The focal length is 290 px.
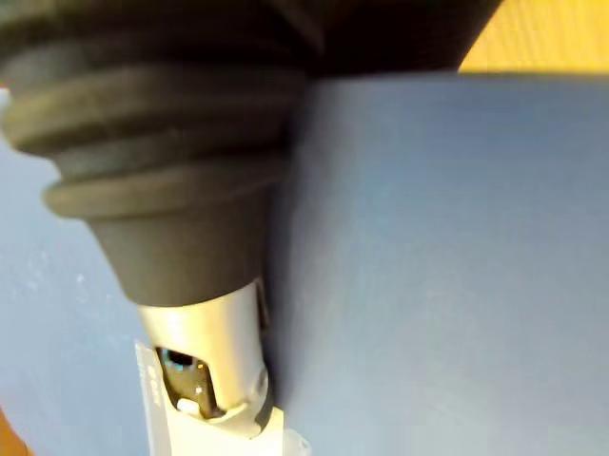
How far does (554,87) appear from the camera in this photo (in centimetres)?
6.1

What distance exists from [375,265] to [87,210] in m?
0.076

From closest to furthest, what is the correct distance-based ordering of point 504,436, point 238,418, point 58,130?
point 58,130 < point 238,418 < point 504,436

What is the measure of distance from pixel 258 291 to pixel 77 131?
2.42 inches

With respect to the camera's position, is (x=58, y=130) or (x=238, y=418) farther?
(x=238, y=418)

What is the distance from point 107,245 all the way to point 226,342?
3.7cm

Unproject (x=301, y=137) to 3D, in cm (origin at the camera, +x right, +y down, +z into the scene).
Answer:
(0.2, -3.1, 8.5)

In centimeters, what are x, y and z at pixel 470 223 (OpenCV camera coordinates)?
(4.6, -0.4, 7.5)

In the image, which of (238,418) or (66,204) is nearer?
(66,204)

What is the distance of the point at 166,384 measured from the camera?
81 mm

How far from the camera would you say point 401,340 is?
8.9 centimetres

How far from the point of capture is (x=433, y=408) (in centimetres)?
11.9

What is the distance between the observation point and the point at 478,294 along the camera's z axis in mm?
77

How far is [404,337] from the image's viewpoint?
0.291 feet

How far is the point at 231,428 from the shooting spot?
0.086 m

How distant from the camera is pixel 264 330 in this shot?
4.27 inches

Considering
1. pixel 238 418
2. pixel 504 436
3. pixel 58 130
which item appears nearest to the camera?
pixel 58 130

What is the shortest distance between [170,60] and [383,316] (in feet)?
0.281

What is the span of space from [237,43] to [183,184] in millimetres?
29

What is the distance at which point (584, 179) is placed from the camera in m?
0.064

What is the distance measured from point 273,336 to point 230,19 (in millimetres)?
96

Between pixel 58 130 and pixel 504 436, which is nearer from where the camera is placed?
pixel 58 130

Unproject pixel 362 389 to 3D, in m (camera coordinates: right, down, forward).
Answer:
(0.023, 0.052, 0.098)
